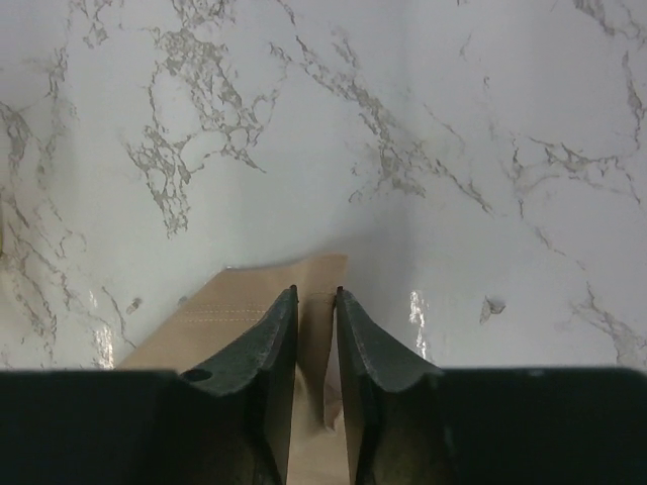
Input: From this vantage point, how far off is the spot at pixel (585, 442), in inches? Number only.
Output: 1.2
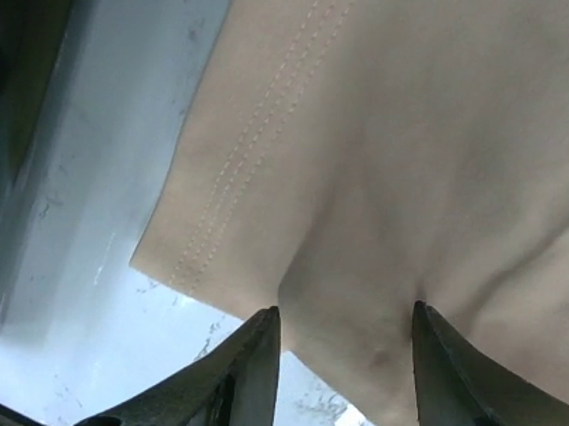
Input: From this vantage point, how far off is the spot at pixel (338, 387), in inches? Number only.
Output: 6.9
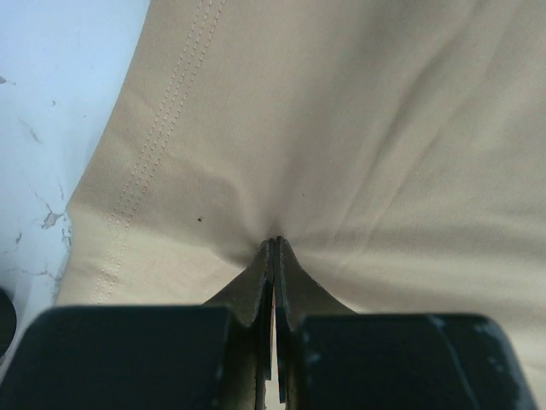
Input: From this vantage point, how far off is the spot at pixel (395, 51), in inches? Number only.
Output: 4.6
